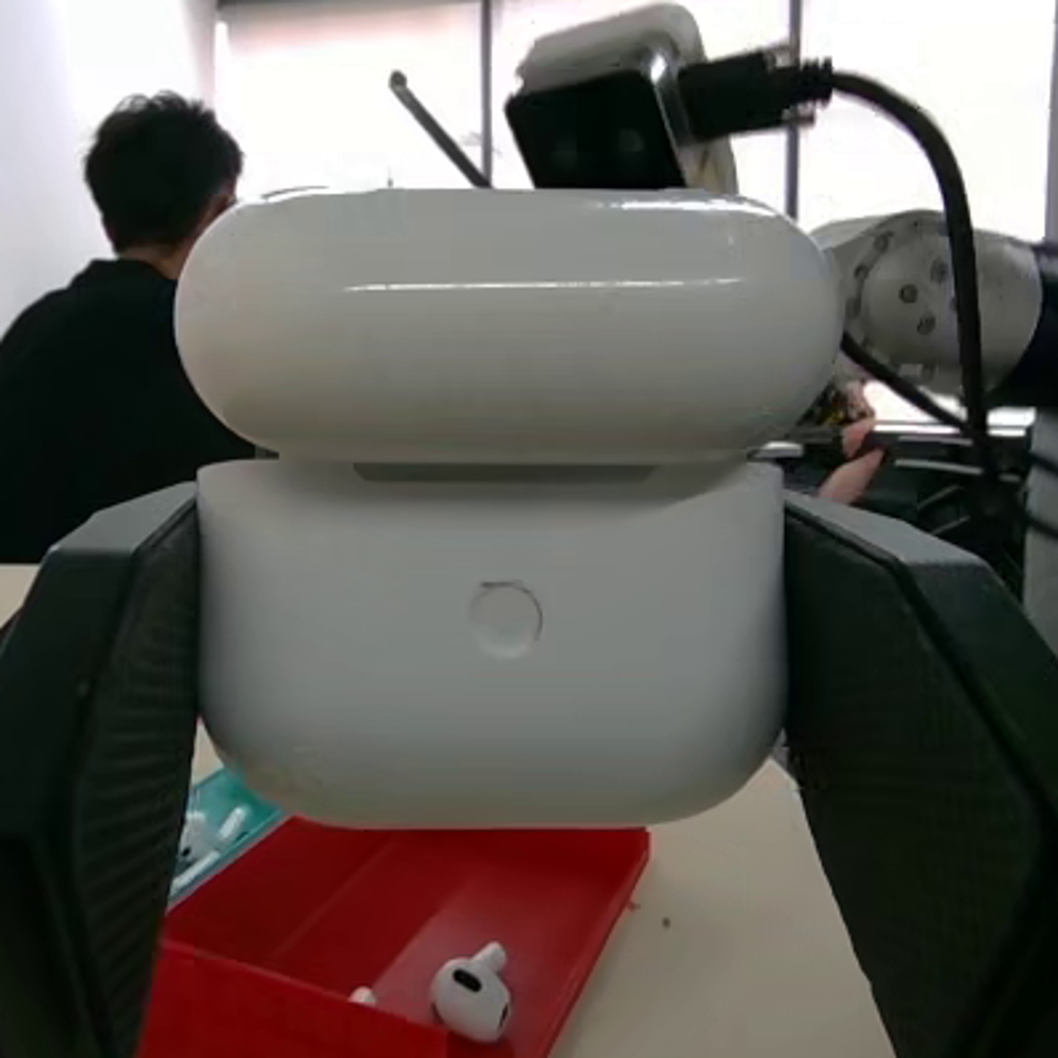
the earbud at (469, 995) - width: 18 millimeters.
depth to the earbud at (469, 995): 231 millimeters.
